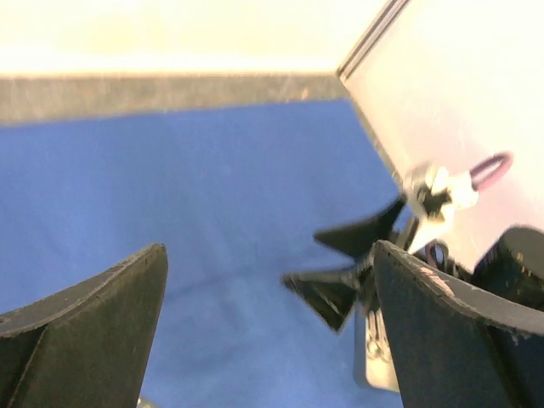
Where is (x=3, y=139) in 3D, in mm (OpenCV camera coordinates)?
(-351, -84, 478)

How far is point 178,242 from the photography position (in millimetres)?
510

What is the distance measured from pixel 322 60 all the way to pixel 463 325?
843 millimetres

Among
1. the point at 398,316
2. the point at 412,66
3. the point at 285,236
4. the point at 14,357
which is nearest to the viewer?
the point at 14,357

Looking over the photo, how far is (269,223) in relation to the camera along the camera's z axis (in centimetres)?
58.6

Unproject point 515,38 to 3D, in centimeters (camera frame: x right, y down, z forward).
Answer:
(40.1, -27.2, 59.6)

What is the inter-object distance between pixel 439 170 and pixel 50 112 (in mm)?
519

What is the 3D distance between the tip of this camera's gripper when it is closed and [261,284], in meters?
0.394

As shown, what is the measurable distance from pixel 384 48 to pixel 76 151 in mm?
658

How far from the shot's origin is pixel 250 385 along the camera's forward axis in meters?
0.460

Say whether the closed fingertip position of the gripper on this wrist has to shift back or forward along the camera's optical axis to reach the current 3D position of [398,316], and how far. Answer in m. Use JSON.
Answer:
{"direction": "back", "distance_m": 0.031}

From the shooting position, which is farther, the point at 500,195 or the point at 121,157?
the point at 500,195

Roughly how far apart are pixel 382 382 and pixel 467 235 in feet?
1.194

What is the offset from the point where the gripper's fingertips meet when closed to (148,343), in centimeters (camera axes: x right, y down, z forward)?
(-4.1, 2.9, -2.5)

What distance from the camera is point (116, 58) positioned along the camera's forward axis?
605 millimetres

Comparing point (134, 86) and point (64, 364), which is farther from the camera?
point (134, 86)

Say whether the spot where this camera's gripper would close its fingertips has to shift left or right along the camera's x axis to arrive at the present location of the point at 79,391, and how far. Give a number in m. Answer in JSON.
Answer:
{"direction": "left", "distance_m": 0.042}

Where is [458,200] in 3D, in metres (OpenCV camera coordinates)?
(0.150, -0.003, 0.292)

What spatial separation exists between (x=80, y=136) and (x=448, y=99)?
2.148 ft

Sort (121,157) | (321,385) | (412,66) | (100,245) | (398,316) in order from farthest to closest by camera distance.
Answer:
(412,66), (121,157), (321,385), (100,245), (398,316)

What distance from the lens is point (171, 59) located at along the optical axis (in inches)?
25.80

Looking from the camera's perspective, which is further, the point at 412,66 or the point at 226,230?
the point at 412,66

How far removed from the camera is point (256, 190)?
0.606m

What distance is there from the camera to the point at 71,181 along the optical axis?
48.9 centimetres

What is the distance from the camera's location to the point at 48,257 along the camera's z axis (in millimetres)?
436

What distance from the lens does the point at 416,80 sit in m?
0.759

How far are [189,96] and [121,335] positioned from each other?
60.0 centimetres
